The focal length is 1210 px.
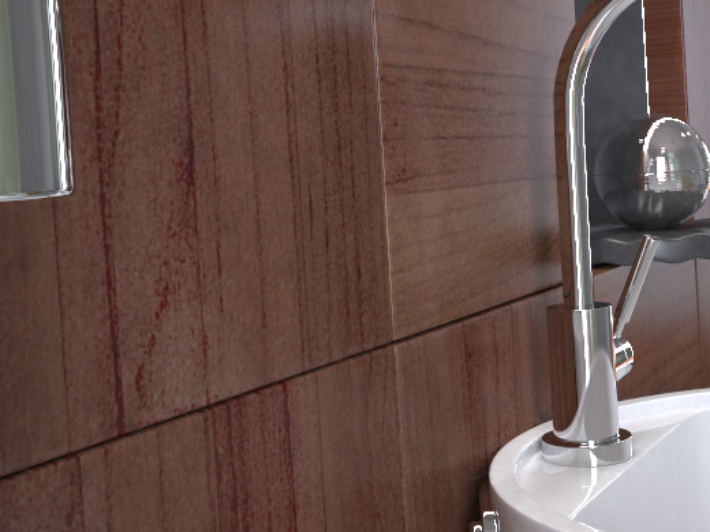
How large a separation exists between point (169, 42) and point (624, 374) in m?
0.42

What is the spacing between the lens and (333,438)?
0.59 metres

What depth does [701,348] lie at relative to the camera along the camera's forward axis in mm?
1199

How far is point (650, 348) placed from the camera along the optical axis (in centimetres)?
105

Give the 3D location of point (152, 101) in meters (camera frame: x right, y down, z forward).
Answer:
(-0.08, -0.06, 0.48)

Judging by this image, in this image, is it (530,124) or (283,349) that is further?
(530,124)

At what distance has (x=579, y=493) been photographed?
0.68 metres

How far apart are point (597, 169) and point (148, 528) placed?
64cm

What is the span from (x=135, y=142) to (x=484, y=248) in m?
0.32

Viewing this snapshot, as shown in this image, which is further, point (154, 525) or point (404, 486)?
point (404, 486)

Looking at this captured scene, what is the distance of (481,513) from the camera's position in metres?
0.67

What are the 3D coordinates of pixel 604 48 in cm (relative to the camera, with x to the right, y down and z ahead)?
(26, -22, 121)

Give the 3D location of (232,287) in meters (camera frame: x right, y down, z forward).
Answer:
(-0.05, 0.01, 0.52)

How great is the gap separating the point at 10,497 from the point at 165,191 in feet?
0.43

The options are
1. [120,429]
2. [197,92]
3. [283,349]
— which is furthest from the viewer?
[283,349]

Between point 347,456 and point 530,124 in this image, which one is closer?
point 347,456

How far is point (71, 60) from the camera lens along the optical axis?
44 centimetres

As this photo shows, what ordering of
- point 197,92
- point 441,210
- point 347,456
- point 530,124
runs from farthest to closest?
point 530,124 > point 441,210 > point 347,456 > point 197,92

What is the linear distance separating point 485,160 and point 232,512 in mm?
312

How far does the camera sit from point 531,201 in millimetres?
814

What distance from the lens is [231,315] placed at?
1.71 feet

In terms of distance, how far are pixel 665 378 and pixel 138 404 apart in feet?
2.34

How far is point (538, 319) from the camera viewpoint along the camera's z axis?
2.69ft
